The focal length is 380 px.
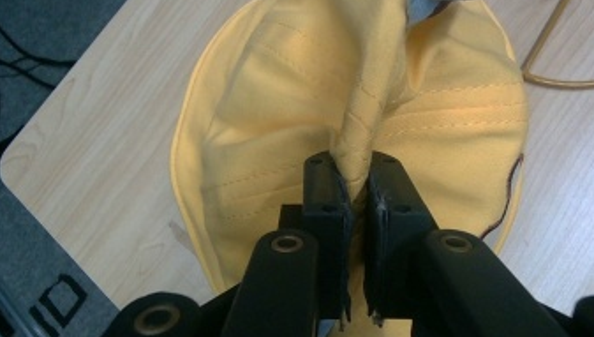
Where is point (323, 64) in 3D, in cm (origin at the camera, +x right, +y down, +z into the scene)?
(1.0, -3.8, 13.9)

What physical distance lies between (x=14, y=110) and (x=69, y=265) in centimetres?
53.2

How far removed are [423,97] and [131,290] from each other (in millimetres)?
292

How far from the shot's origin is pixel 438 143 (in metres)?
0.129

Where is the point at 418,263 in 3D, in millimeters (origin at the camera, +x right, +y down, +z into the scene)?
(24, 18, 73)

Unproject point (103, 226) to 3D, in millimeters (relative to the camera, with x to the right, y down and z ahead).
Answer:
(-169, 51, 341)

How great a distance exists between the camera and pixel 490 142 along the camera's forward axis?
0.413 ft

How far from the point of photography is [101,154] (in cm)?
35.7

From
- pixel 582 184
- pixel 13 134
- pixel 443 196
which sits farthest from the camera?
pixel 13 134

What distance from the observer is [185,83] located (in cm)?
35.1

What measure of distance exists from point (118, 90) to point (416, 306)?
1.188ft

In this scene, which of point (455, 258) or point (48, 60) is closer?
point (455, 258)

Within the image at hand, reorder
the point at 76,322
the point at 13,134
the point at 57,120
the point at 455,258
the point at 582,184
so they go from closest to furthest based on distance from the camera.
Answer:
the point at 455,258 → the point at 582,184 → the point at 57,120 → the point at 76,322 → the point at 13,134

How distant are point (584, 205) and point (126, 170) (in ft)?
1.190

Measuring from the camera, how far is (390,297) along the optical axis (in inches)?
3.21

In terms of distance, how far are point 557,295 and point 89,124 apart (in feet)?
1.342

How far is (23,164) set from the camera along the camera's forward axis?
37.7 cm

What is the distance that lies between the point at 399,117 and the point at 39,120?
0.382 metres

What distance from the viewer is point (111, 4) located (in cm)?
120.3

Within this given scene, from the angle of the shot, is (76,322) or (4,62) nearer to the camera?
(76,322)

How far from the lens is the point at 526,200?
262 millimetres

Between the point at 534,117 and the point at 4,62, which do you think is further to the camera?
the point at 4,62

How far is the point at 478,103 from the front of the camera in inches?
5.00
